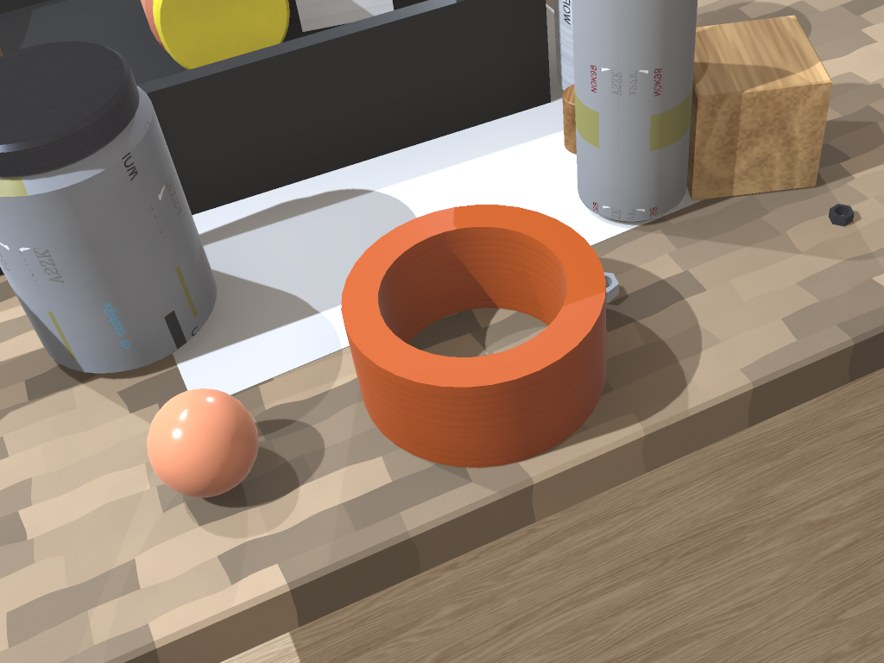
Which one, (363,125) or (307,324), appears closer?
(307,324)

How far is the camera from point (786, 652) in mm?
1014

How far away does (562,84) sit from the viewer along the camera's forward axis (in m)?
0.593

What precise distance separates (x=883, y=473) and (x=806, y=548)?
0.435 feet

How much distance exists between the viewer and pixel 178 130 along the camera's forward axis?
0.529 m

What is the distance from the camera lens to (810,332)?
0.456 meters

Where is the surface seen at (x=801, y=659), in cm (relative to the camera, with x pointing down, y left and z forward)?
(30.8, -33.8, 100.8)

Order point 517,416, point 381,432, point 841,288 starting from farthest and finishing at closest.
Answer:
point 841,288 → point 381,432 → point 517,416

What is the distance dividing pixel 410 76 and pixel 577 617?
2.215ft

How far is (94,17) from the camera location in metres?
0.726

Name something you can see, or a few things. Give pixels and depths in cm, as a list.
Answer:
- jar (95,212): 42.1 cm

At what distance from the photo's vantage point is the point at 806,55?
1.625ft

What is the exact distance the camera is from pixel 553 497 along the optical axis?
43.1 cm

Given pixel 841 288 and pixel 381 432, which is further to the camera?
pixel 841 288

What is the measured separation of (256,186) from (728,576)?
718 millimetres

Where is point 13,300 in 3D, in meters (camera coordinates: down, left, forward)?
(-0.015, 0.212, 0.531)

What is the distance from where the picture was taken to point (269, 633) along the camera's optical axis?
0.410 m

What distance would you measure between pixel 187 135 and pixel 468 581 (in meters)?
0.694
